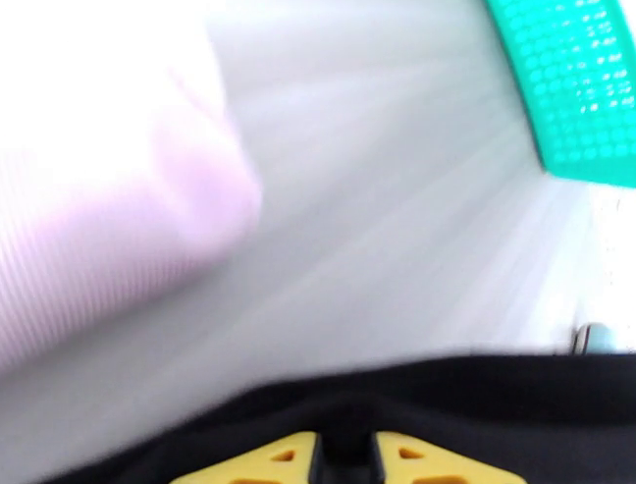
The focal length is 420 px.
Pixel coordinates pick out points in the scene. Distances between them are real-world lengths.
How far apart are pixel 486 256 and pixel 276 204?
0.135 m

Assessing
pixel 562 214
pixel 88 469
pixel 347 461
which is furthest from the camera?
pixel 562 214

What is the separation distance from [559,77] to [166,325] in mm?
299

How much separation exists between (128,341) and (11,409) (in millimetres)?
35

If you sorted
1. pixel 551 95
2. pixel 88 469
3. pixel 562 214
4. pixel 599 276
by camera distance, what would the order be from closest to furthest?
1. pixel 88 469
2. pixel 551 95
3. pixel 562 214
4. pixel 599 276

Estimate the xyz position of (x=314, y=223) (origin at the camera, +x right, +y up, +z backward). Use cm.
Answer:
(-0.1, 0.6, -12.7)

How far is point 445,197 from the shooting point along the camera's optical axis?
0.596 feet

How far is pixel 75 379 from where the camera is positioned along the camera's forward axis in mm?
75

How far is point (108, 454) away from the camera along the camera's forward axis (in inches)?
3.01

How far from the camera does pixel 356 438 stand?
9.6cm

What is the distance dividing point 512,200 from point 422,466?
215 millimetres

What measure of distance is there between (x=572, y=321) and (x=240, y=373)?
0.359 meters

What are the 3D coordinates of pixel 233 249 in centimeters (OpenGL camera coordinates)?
(-2.1, -0.2, -10.2)

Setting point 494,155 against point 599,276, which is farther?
point 599,276

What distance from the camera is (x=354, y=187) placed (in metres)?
0.141

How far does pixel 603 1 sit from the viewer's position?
7.38 inches

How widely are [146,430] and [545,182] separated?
32.9cm

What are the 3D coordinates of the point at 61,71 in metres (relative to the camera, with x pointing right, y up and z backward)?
(-0.062, 0.041, -0.076)

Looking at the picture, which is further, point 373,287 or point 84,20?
point 373,287

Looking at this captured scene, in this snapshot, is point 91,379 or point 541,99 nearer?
point 91,379

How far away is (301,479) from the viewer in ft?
0.217

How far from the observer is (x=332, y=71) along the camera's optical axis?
0.140m

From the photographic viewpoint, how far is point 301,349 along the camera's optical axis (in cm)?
11.9
